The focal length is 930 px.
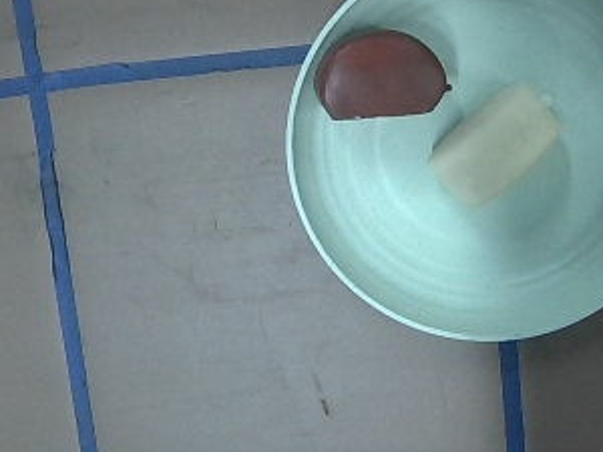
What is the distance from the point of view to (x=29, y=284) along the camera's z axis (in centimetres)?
52.8

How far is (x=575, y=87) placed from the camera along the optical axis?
1.524 ft

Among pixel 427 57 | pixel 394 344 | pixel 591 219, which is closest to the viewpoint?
pixel 427 57

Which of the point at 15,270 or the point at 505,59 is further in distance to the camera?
the point at 15,270

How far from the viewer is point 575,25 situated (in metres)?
0.454

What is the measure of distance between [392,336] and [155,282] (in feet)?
0.438

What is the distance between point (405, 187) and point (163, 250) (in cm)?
13.6

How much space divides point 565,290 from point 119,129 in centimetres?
24.9

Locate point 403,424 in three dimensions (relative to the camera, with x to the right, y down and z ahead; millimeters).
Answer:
(56, 109, 520)

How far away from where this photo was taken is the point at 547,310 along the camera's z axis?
47.6 centimetres

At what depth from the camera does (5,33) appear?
498 mm

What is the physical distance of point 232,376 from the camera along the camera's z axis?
1.725ft

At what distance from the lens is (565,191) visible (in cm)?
47.6

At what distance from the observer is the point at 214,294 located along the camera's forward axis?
516mm

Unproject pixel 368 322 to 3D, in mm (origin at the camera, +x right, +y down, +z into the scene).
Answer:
(37, 52, 509)

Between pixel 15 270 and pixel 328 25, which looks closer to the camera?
pixel 328 25

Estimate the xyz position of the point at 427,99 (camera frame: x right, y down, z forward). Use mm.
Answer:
(60, -61, 442)

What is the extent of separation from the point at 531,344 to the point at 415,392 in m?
0.068

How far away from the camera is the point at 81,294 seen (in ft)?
1.725

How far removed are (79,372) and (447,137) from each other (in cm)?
24.6

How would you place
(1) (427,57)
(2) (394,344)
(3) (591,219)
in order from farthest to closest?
(2) (394,344) → (3) (591,219) → (1) (427,57)

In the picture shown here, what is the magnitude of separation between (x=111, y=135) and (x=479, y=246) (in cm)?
20.5

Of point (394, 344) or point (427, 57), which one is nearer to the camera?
point (427, 57)
